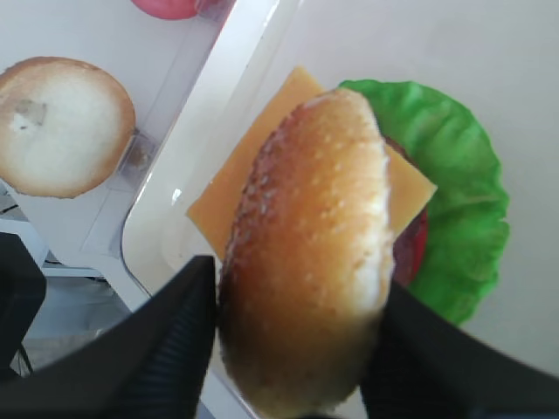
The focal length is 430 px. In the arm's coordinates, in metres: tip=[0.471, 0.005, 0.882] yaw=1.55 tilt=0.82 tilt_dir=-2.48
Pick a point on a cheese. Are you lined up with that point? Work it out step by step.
Cheese: at (212, 213)
Spot straight below the gripper: (280, 283)
Offset right in the picture: about -0.068 m
Offset up in the picture: about 0.034 m
Picture right, in the arm's axes = (cos(yaw), sin(yaw)) = (cos(1.55), sin(1.55)) = (0.021, 1.000)
Picture up, in the arm's axes = (-sin(yaw), cos(yaw)) = (-1.000, 0.021)
Move = offset right * picture right + offset up * picture up = -0.068 * (0.021, 1.000) + 0.034 * (-1.000, 0.021) = (-0.035, -0.067) m
Target = tip + move = (0.471, 0.005) + (-0.035, -0.067) = (0.436, -0.062) m
Length of the move = sqrt((-0.035)^2 + (-0.067)^2) = 0.076 m
Lined up (within 0.02 m)? 0.076 >= 0.02, so no
